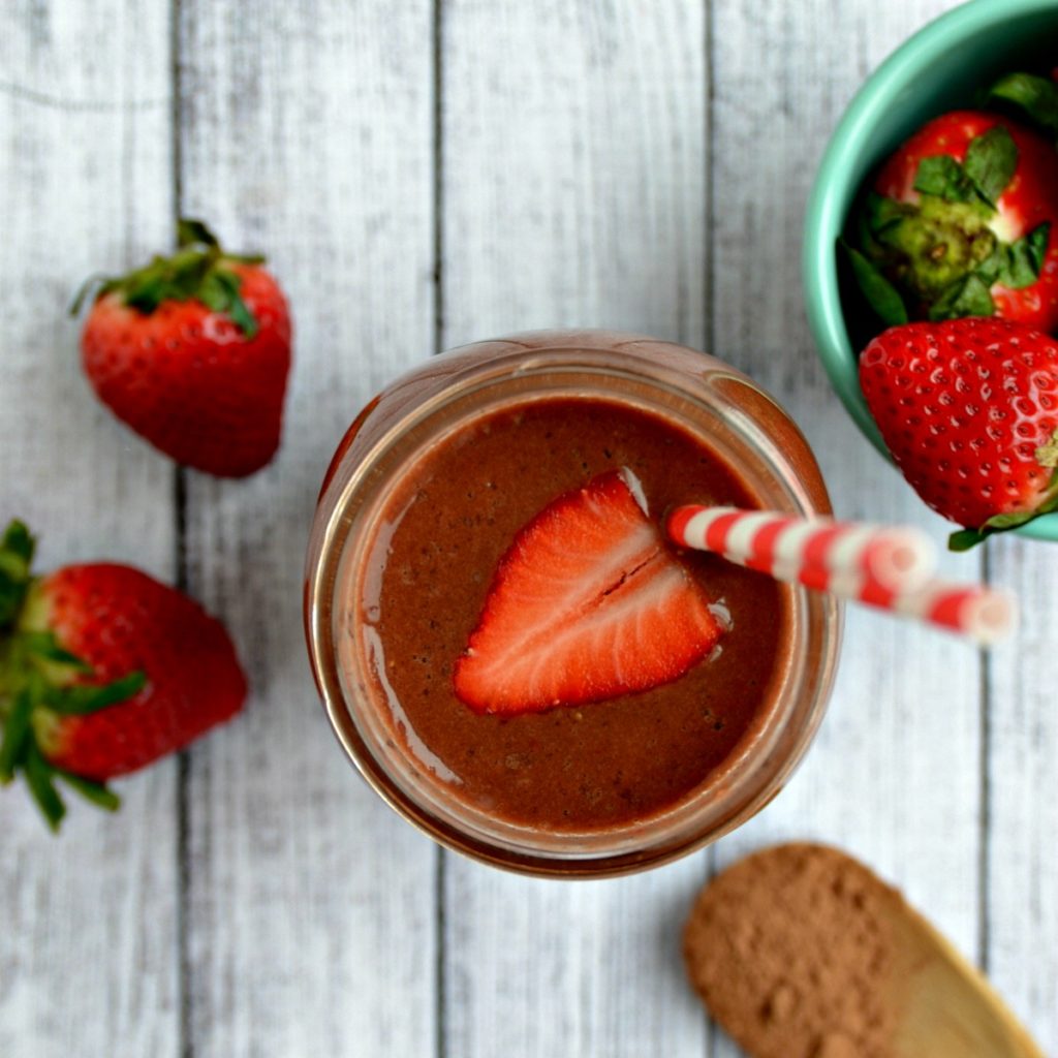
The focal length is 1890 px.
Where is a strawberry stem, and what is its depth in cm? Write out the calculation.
Location: (182, 278)
Opposite edges: (81, 287), (262, 261)
Apparent size = √((262 - 81)² + (287 - 261)²) = 183 px
Actual size ≈ 3.1 cm
Distance from the camera = focal length × actual size / apparent size = 1890 × 3.1 / 183 = 32.0 cm
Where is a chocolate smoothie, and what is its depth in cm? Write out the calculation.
Location: (455, 586)
Opposite edges: (448, 437), (664, 808)
Apparent size = √((664 - 448)² + (808 - 437)²) = 429 px
Actual size ≈ 6.5 cm
Distance from the camera = focal length × actual size / apparent size = 1890 × 6.5 / 429 = 28.6 cm
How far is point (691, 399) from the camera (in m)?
0.280
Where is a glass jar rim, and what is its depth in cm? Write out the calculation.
Location: (542, 384)
Opposite edges: (534, 350), (611, 871)
Apparent size = √((611 - 534)² + (871 - 350)²) = 527 px
Actual size ≈ 8.0 cm
Distance from the camera = focal length × actual size / apparent size = 1890 × 8.0 / 527 = 28.7 cm
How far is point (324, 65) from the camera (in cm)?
33.5
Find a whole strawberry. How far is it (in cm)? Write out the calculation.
Location: (194, 353)
Opposite edges: (157, 258), (241, 476)
Apparent size = √((241 - 157)² + (476 - 258)²) = 234 px
Actual size ≈ 3.9 cm
Distance from the camera = focal length × actual size / apparent size = 1890 × 3.9 / 234 = 31.5 cm
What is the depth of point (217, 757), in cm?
34.1
